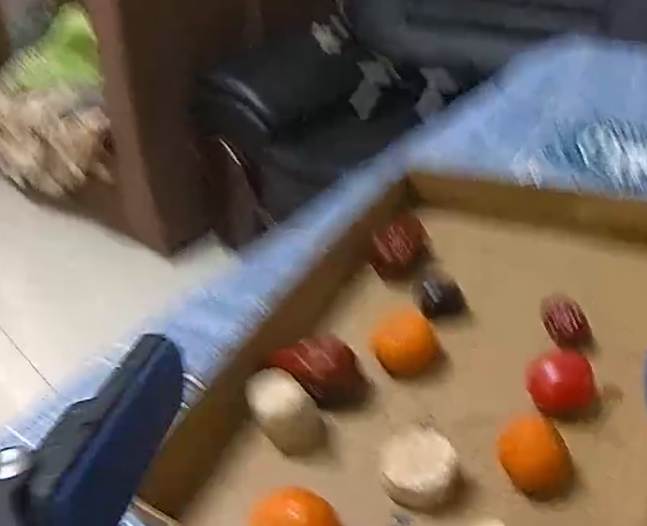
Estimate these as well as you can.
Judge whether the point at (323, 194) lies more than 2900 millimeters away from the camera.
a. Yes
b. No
b
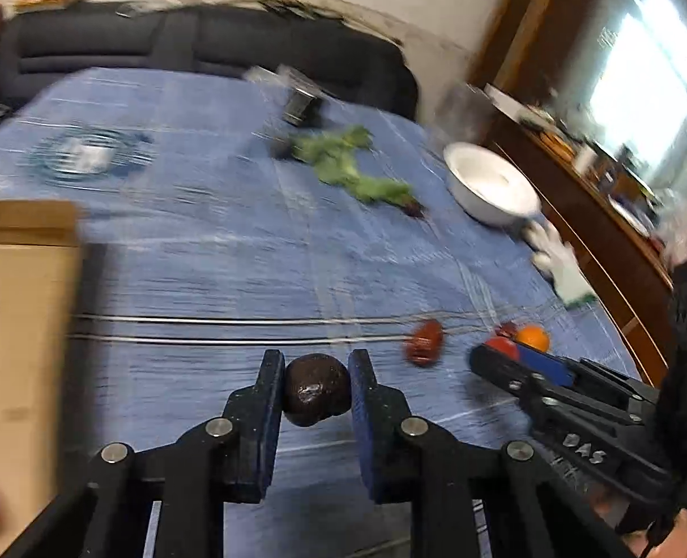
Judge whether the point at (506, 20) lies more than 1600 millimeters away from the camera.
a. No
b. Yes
a
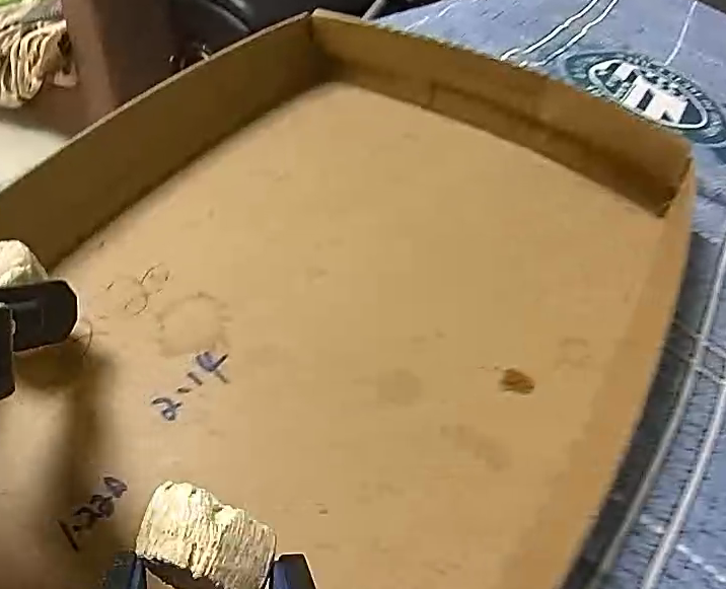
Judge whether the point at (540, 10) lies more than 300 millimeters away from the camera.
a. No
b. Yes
b
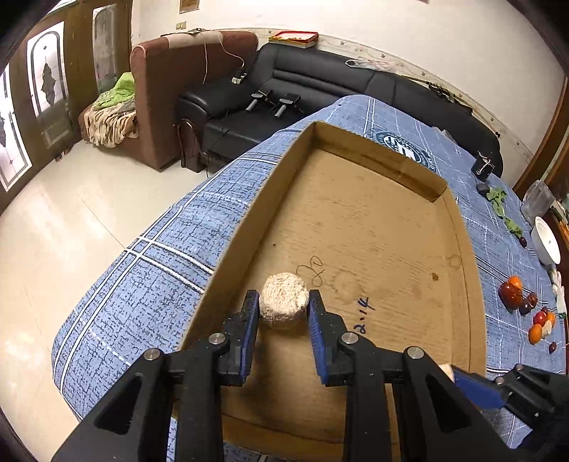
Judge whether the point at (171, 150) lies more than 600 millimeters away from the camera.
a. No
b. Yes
b
